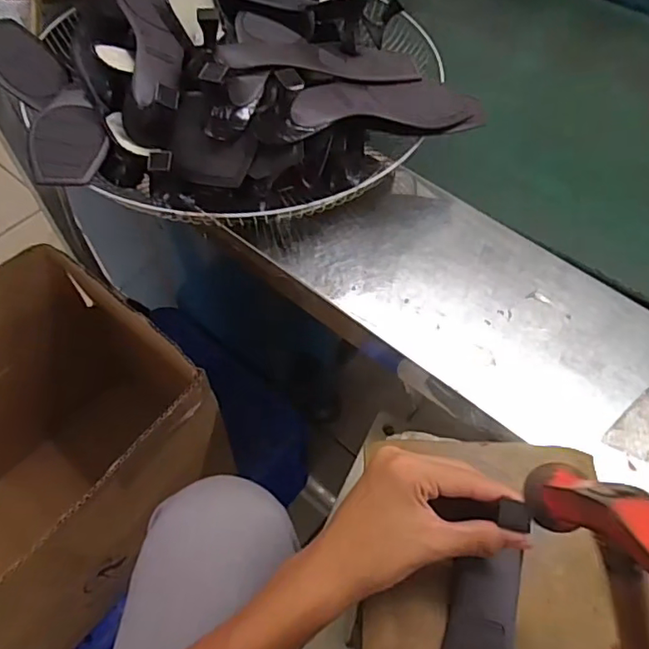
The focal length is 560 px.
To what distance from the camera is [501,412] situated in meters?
0.483

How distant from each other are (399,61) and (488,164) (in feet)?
0.660

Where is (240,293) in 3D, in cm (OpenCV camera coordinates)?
(-16.2, -6.1, 109.4)

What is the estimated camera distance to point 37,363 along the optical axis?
0.837 metres

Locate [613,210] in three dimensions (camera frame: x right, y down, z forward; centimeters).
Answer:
(33.9, -13.3, 64.8)

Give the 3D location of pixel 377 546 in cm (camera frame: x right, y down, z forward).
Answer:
(3.2, 13.4, 33.9)

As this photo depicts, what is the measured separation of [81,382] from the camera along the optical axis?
2.952 ft

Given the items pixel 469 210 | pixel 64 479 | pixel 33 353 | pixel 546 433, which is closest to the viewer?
pixel 546 433

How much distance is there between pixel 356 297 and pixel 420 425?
0.171 meters

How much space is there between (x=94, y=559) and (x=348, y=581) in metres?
0.449

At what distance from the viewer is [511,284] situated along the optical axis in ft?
1.793

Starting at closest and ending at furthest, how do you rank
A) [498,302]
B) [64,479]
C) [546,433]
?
1. [546,433]
2. [498,302]
3. [64,479]

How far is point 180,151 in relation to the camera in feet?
1.685

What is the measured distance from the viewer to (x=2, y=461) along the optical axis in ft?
2.942

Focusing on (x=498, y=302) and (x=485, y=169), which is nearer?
(x=498, y=302)

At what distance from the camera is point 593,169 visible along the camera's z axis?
68.5 centimetres

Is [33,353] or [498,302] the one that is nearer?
[498,302]

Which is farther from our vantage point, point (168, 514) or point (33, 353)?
point (33, 353)

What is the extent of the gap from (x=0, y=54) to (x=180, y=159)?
0.798 ft

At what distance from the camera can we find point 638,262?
600mm

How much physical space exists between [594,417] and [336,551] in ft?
0.894

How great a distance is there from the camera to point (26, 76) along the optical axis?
1.922 ft

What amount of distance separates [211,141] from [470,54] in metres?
0.520
